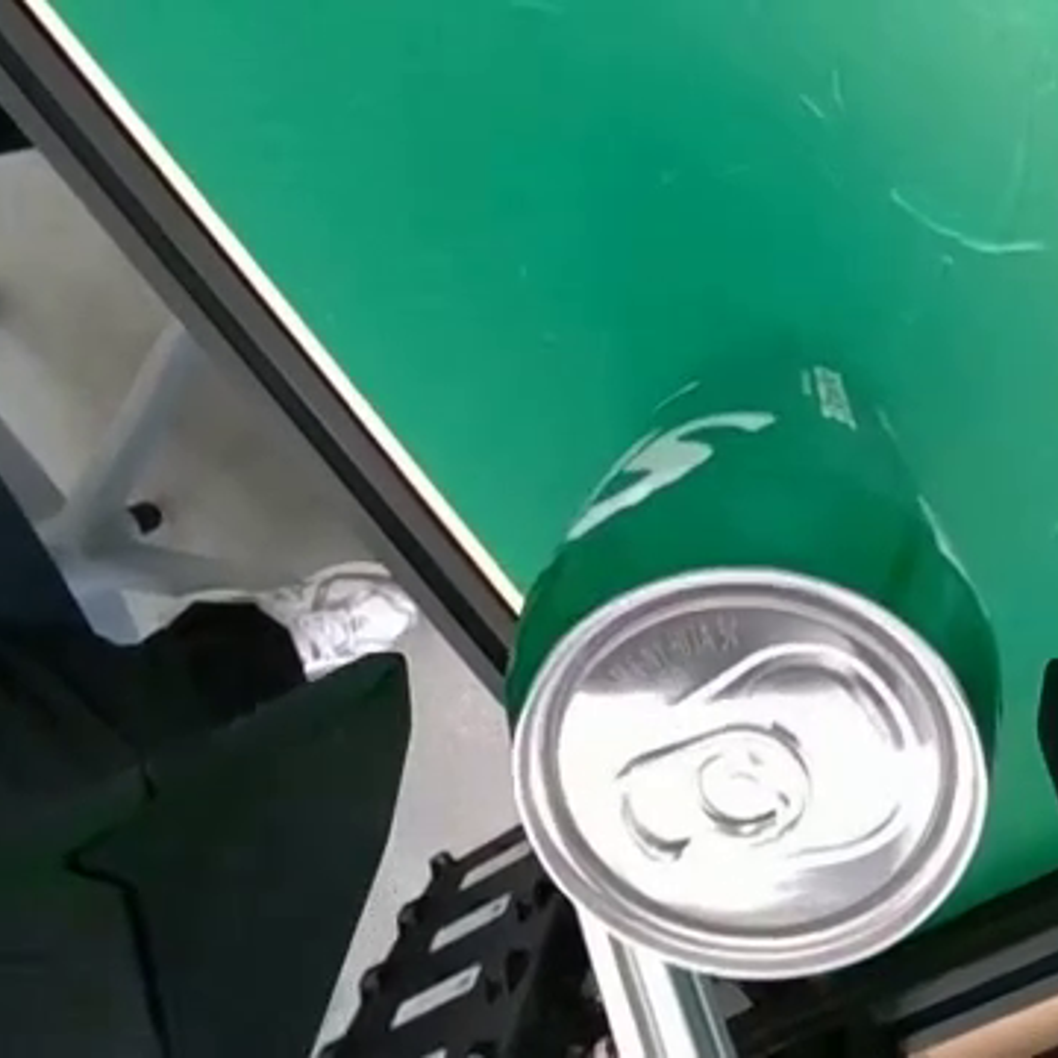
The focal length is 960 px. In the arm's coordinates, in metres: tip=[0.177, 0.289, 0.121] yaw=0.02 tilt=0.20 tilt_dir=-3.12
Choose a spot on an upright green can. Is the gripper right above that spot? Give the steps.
Upright green can: at (765, 662)
Spot straight below the gripper: (734, 696)
Gap right in the image ≈ 0.004 m
Gap up in the image ≈ 0.006 m
Image right, in the arm's axes = (cos(yaw), sin(yaw)) = (cos(0.02), sin(0.02)) = (1.000, 0.020)
Image up, in the arm's axes = (-sin(yaw), cos(yaw)) = (-0.020, 1.000)
Move = gap right × image right + gap up × image up = 0.004 × (1.000, 0.020) + 0.006 × (-0.020, 1.000) = (0.004, 0.006) m
Target = tip + move = (0.177, 0.289) + (0.004, 0.006) = (0.181, 0.295) m
Length of the move = √(0.004² + 0.006²) = 0.007 m
Lined up (within 0.02 m)? 0.007 < 0.02, so yes
